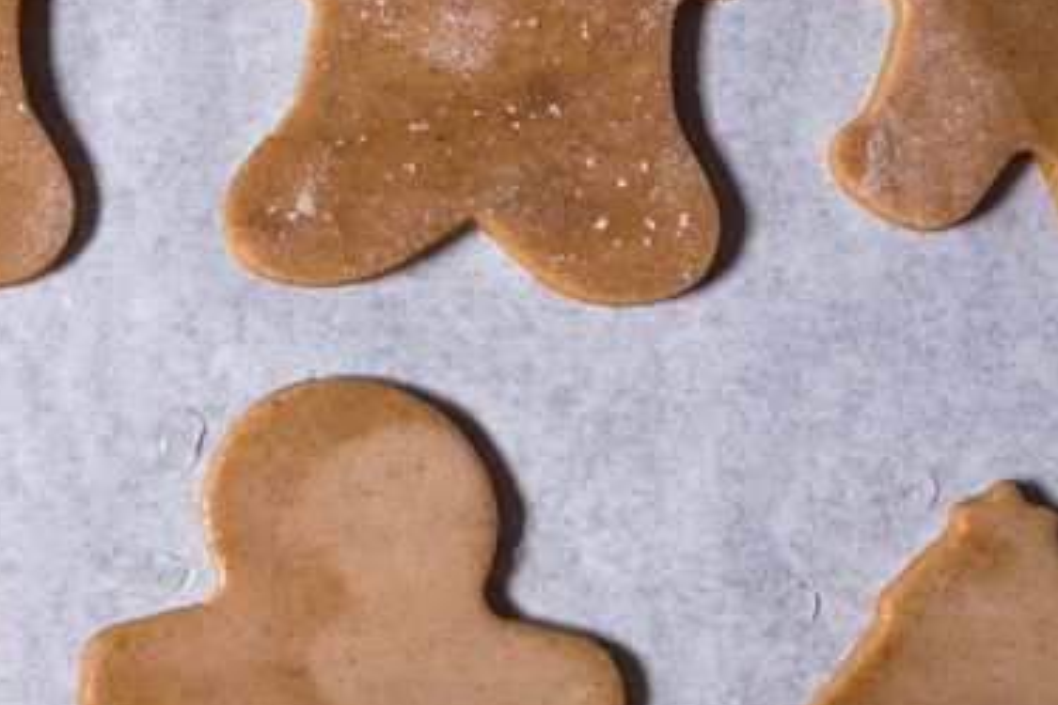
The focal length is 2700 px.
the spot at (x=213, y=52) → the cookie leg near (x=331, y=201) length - 2.9 centimeters.
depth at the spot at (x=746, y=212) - 37.3 centimeters.
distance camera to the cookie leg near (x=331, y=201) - 36.8 centimeters.
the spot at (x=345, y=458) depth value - 36.6 centimeters.
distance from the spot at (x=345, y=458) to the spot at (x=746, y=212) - 6.6 centimeters.
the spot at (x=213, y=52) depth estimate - 37.6 centimeters.
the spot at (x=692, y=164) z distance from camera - 36.7 centimeters.
